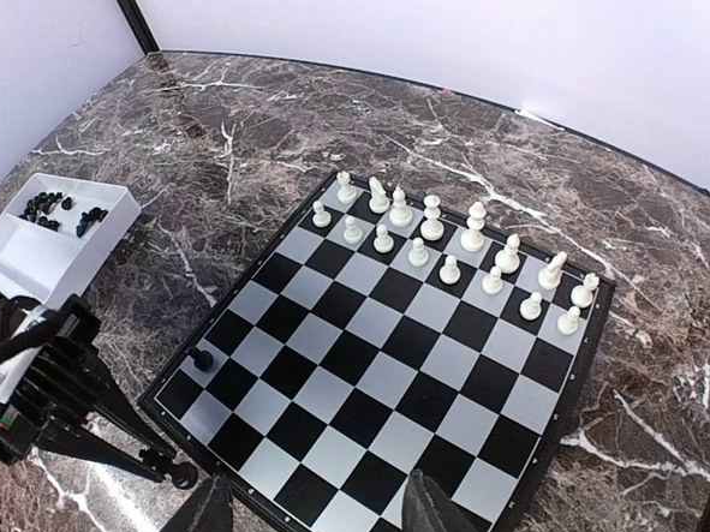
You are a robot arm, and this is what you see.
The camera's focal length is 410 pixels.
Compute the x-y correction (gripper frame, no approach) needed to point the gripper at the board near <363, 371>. Right by 3.2 cm and down by 8.5 cm.
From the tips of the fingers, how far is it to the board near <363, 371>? Approximately 18.9 cm.
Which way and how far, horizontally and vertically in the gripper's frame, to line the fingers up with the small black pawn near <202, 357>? Left by 8.8 cm and down by 9.1 cm.
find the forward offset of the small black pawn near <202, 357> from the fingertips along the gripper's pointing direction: Approximately 19.0 cm.
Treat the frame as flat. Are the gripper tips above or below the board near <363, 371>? Below.
